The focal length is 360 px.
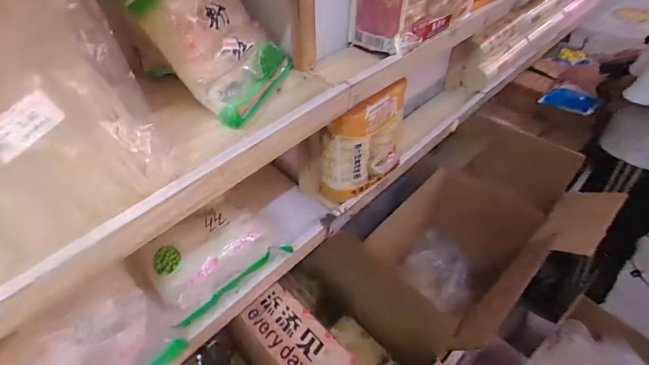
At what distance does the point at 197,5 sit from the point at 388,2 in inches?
10.42

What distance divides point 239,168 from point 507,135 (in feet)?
3.078

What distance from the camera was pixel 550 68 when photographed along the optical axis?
1.241 metres

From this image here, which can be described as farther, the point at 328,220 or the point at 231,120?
the point at 328,220

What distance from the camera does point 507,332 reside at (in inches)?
45.55

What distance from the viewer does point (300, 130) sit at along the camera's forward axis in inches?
17.39

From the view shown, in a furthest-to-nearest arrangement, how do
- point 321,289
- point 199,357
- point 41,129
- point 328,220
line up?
point 321,289 > point 199,357 > point 328,220 > point 41,129

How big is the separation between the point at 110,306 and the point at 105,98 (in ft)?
0.891

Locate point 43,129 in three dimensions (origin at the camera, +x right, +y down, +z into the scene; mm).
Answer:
(-226, -42, 266)

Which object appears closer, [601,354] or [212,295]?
[212,295]

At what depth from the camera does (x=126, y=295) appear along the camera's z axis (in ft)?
1.502

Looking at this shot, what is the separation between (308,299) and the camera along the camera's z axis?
2.830 ft

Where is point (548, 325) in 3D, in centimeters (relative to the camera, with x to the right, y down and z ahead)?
(58.3, 37.5, 106.7)

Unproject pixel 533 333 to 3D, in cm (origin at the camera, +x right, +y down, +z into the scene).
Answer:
(57.2, 41.8, 112.1)

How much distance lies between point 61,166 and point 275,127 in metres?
0.223

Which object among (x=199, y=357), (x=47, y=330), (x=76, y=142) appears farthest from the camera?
(x=199, y=357)

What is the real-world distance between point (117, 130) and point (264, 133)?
0.525ft

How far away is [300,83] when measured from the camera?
0.509 metres

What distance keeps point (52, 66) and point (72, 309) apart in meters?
0.285

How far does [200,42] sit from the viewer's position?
0.406 meters

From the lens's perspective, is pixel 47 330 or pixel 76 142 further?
pixel 47 330

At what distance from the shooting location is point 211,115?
45.7 centimetres

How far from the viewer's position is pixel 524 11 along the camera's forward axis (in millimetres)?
977
